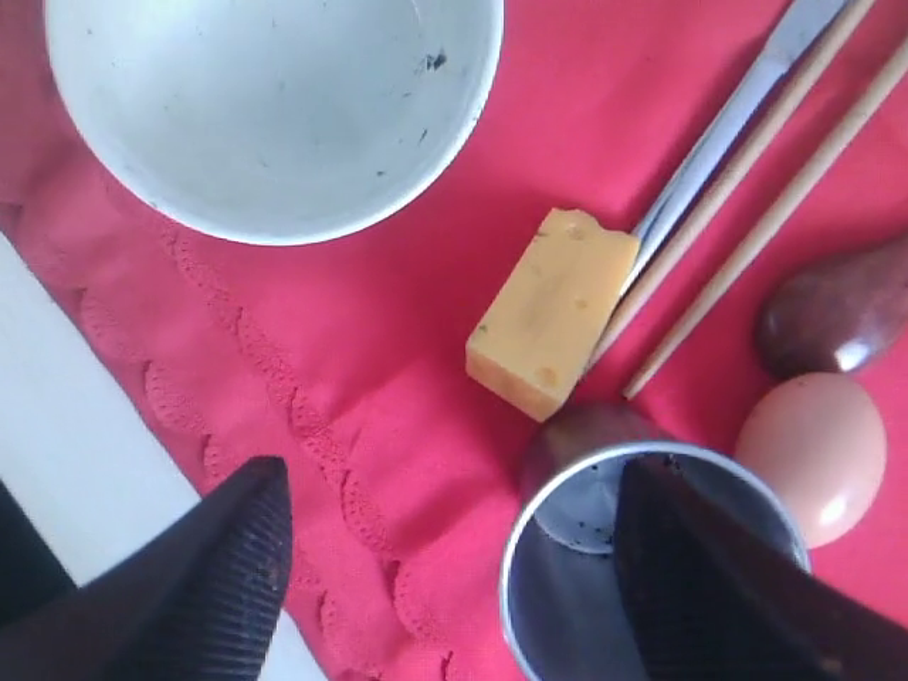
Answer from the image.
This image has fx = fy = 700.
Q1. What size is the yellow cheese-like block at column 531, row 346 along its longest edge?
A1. Around 6.7 cm, longest side.

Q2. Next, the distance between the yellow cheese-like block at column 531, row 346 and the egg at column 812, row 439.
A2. Looks like 9.1 cm.

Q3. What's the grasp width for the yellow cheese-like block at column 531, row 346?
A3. About 3.3 cm.

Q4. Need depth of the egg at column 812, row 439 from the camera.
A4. 21.6 cm or so.

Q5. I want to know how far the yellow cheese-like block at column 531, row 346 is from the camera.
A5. Its depth is about 20.9 cm.

